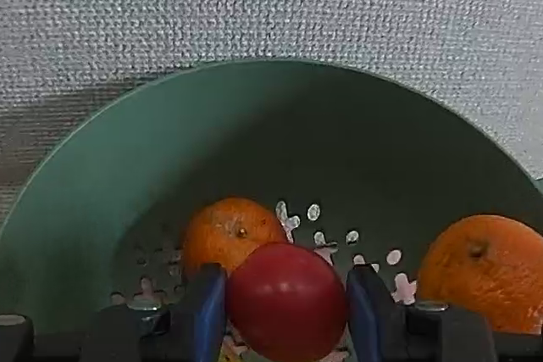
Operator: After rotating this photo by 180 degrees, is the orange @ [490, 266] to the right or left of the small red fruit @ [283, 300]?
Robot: Left.
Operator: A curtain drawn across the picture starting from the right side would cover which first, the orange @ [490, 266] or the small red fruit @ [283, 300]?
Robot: The orange.
